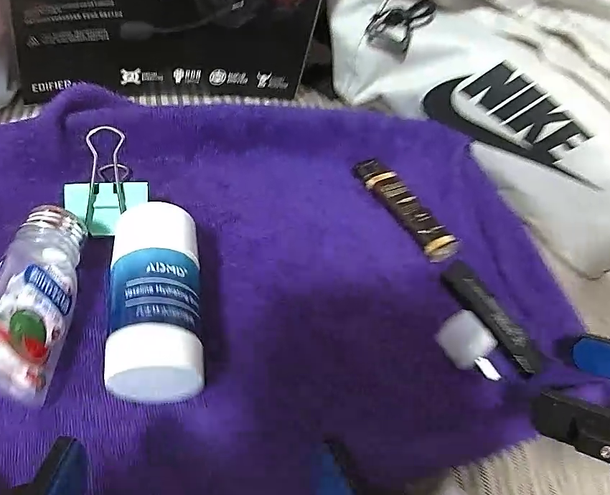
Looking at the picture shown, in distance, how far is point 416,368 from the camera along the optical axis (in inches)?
8.00

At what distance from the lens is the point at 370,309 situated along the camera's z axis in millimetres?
218

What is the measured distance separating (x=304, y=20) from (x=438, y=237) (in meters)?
0.179

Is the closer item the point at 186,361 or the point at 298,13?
the point at 186,361

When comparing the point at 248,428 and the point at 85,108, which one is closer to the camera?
the point at 248,428

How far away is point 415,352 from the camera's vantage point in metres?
0.210

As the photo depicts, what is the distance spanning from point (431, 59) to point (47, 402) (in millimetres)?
319

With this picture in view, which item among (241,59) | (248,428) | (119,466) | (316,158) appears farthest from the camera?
(241,59)

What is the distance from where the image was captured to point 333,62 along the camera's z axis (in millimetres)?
348

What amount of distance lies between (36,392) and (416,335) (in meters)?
0.176

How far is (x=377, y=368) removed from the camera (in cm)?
19.7

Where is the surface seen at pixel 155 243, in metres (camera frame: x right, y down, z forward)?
(-0.057, -0.002, 0.163)

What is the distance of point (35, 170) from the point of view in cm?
20.0

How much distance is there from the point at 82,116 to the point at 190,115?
0.060m

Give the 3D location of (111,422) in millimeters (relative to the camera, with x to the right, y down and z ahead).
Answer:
(-72, 65, 144)

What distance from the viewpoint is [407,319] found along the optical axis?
0.726 ft

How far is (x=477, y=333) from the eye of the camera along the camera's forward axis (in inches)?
7.89

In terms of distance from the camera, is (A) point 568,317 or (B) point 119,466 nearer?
(B) point 119,466

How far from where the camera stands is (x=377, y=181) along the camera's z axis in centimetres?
27.6

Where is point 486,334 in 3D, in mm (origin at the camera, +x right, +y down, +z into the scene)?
(91, 38, 202)

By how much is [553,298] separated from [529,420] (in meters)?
0.097

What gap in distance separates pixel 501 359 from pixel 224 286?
15.6cm

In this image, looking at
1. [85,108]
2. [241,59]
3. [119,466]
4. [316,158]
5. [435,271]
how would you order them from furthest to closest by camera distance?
[241,59], [316,158], [435,271], [85,108], [119,466]
